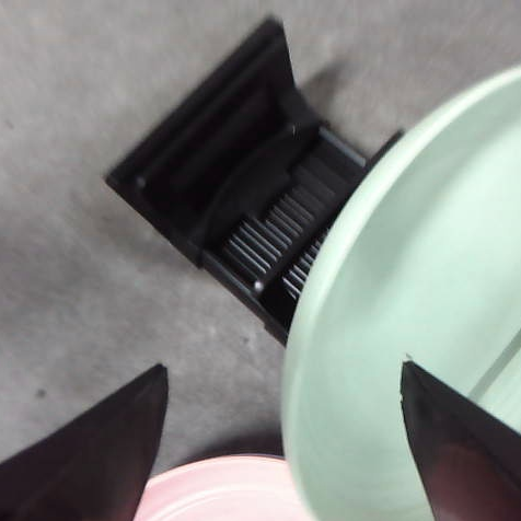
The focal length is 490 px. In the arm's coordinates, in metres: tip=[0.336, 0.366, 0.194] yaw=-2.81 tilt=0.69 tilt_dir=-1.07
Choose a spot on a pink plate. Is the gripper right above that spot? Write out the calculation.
Pink plate: pixel (227, 489)
Spot straight below the gripper: (295, 385)
Offset right in the image ≈ -0.047 m
Offset up in the image ≈ -0.043 m
Image right, in the arm's axes = (cos(yaw), sin(yaw)) = (cos(-2.81), sin(-2.81)) = (-0.946, -0.326)
Image up, in the arm's axes = (-sin(yaw), cos(yaw)) = (0.326, -0.946)
Move = offset right · image right + offset up · image up = -0.047 · (-0.946, -0.326) + (-0.043) · (0.326, -0.946) = (0.030, 0.056) m
Goal = tip + move = (0.336, 0.366) + (0.030, 0.056) = (0.366, 0.422) m
Distance to move = √(0.030² + 0.056²) = 0.064 m
Lined up (within 0.02 m)? 0.064 ≥ 0.02, so no
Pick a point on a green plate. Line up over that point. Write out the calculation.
Green plate: pixel (470, 262)
Spot straight below the gripper: (295, 385)
Offset right in the image ≈ 0.067 m
Offset up in the image ≈ 0.054 m
Image right, in the arm's axes = (cos(yaw), sin(yaw)) = (cos(-2.81), sin(-2.81)) = (-0.946, -0.326)
Image up, in the arm's axes = (-sin(yaw), cos(yaw)) = (0.326, -0.946)
Move = offset right · image right + offset up · image up = 0.067 · (-0.946, -0.326) + 0.054 · (0.326, -0.946) = (-0.046, -0.073) m
Goal = tip + move = (0.336, 0.366) + (-0.046, -0.073) = (0.290, 0.293) m
Distance to move = √((-0.046)² + (-0.073)²) = 0.086 m
Lined up already (within 0.02 m)? 0.086 ≥ 0.02, so no
